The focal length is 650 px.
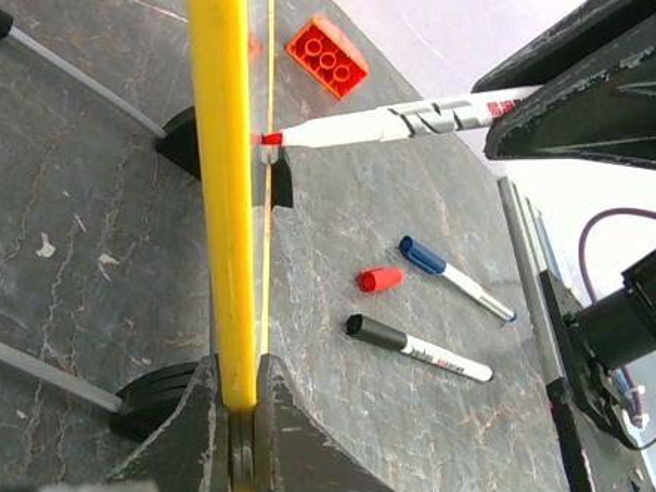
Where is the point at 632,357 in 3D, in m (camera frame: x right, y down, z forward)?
(0.266, 0.100, 0.593)

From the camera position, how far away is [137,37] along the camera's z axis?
0.35 metres

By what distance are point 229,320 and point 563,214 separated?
88.6 centimetres

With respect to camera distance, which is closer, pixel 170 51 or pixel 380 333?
pixel 380 333

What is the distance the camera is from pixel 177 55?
369mm

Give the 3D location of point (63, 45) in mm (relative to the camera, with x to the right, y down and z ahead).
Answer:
(-121, -92, 288)

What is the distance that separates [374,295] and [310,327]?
8.2cm

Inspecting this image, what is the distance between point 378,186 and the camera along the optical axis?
1.619 feet

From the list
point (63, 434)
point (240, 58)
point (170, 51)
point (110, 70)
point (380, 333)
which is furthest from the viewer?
point (170, 51)

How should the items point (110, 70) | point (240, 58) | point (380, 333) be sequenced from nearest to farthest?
point (240, 58) → point (110, 70) → point (380, 333)

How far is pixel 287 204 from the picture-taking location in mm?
334

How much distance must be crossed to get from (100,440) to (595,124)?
17.4cm

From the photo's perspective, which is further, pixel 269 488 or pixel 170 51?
pixel 170 51

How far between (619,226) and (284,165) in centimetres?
71.4

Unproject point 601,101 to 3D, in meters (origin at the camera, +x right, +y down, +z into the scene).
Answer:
(0.076, -0.040, 0.194)

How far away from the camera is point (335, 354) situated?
1.018ft

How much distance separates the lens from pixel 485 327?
19.42 inches

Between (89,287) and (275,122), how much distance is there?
23.1 centimetres

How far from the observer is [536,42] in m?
0.20

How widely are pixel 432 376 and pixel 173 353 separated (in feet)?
0.62

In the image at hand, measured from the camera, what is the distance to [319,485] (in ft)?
0.25

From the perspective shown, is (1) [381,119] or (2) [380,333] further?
(2) [380,333]

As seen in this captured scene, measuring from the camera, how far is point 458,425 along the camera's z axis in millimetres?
366
